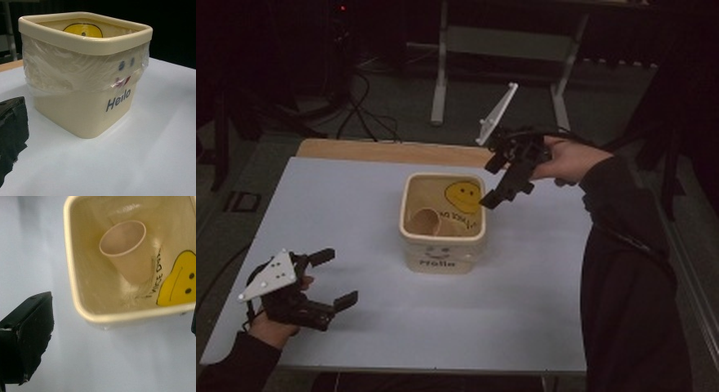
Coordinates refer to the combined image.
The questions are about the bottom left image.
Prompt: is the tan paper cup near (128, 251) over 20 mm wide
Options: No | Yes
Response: Yes

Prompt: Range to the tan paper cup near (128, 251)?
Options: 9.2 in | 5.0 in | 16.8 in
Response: 9.2 in

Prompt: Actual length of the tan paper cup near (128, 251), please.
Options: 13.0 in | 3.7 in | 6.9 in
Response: 3.7 in

